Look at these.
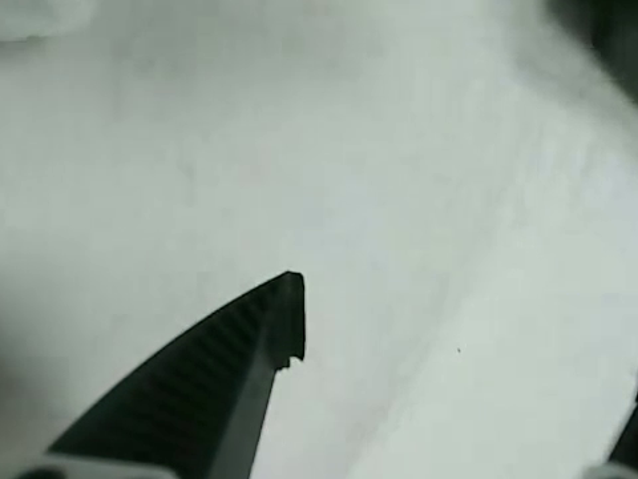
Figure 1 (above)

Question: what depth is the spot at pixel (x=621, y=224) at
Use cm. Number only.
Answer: 22.1

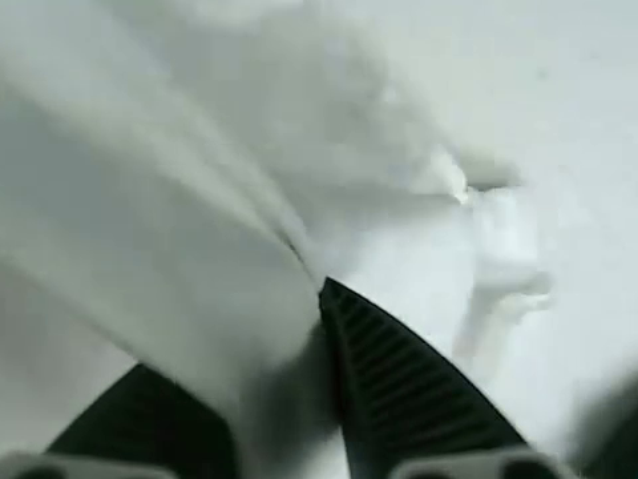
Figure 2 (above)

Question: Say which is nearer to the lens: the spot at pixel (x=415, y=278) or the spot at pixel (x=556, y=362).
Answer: spot at pixel (x=415, y=278)

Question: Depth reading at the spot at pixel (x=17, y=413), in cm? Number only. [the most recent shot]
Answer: 24.9

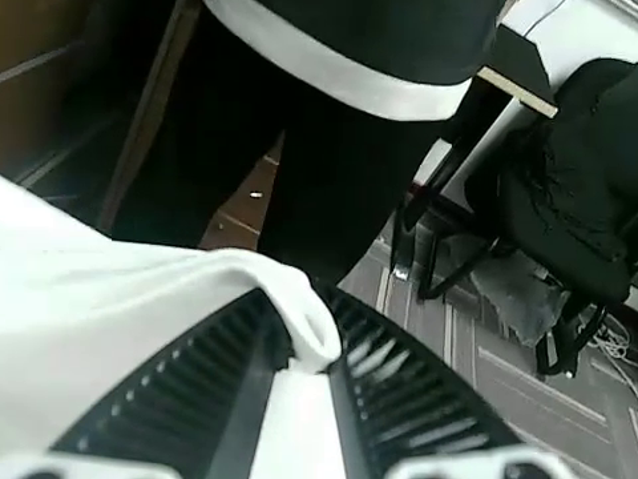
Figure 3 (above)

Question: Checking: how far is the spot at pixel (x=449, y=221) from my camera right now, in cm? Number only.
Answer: 241.6

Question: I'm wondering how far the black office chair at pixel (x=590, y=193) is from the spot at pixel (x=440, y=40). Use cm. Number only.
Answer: 153.9

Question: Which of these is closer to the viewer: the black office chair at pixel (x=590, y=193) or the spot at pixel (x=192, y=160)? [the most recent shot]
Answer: spot at pixel (x=192, y=160)

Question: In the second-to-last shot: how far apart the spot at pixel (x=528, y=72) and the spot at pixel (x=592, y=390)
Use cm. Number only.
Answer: 14.6

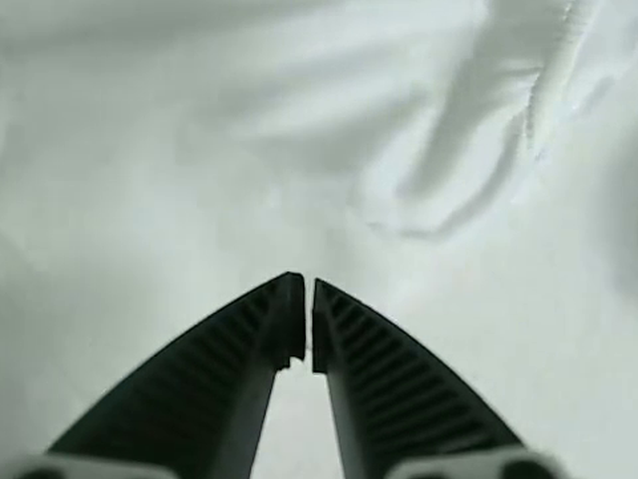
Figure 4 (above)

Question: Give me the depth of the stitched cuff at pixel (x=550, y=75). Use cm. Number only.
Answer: 19.8

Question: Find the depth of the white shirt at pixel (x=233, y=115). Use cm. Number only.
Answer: 19.2

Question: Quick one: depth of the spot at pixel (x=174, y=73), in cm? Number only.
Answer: 18.9

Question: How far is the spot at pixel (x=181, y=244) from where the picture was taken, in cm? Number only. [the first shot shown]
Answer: 19.7

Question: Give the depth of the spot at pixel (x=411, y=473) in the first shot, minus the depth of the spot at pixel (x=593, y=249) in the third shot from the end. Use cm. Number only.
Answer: -3.7

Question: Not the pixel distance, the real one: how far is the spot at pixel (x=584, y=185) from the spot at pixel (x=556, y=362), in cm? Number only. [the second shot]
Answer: 8.0

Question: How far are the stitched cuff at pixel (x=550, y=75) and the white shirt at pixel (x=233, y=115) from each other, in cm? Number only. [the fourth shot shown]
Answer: 10.7

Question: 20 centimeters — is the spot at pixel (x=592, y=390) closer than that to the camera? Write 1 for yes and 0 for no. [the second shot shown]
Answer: 0

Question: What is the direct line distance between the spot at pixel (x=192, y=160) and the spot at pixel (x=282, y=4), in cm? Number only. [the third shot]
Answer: 33.4

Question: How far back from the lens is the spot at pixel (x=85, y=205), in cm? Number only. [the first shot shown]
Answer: 19.0

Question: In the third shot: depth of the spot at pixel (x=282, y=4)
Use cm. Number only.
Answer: 64.2

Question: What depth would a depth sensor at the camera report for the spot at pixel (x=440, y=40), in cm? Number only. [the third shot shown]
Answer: 62.0

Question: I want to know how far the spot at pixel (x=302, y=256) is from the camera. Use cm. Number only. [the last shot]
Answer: 20.1

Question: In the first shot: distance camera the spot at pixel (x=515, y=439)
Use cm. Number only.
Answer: 23.1

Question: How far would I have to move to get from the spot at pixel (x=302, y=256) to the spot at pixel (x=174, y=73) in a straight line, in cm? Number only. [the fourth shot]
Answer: 7.1

